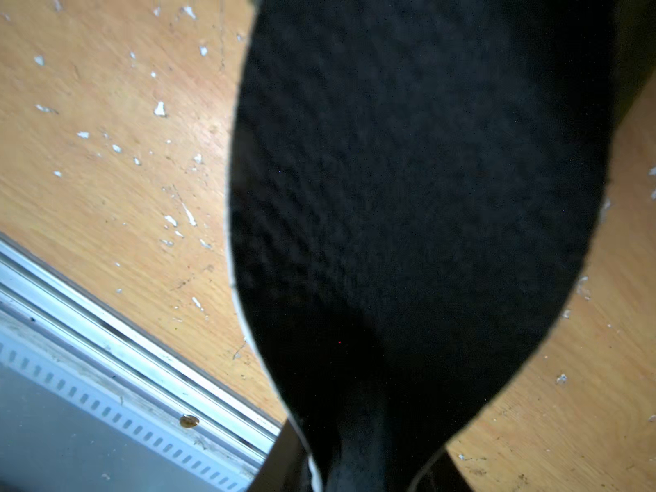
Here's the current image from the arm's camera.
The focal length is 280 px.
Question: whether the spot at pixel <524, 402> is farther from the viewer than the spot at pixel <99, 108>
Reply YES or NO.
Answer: YES.

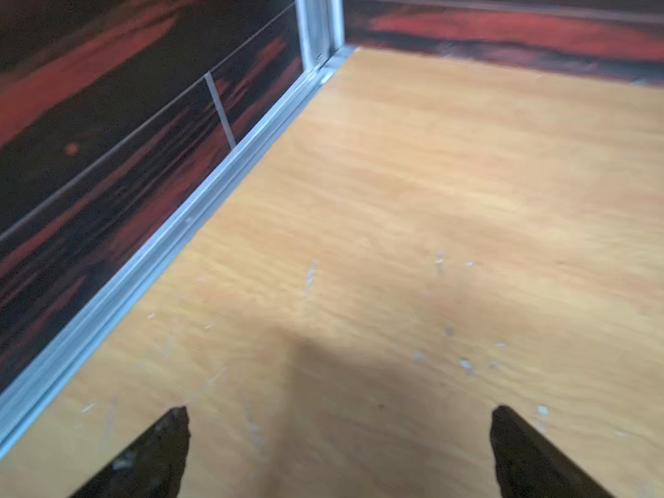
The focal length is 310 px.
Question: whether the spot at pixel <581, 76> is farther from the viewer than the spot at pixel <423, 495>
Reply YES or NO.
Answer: YES.

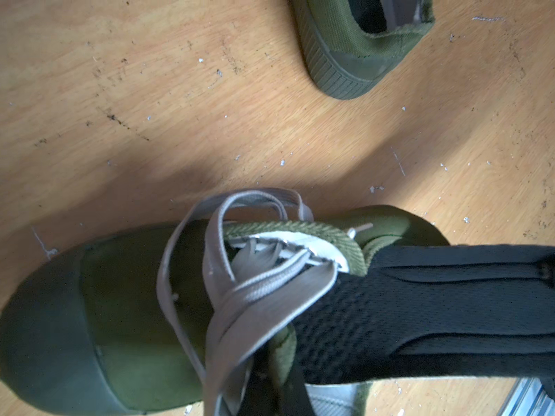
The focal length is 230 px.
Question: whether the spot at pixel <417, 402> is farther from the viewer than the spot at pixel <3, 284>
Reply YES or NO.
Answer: YES.

